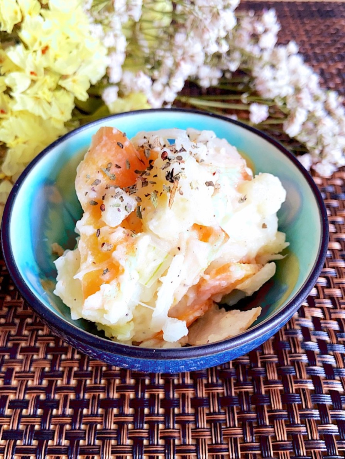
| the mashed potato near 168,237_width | 7.8cm. |
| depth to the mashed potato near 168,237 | 21.1cm. |
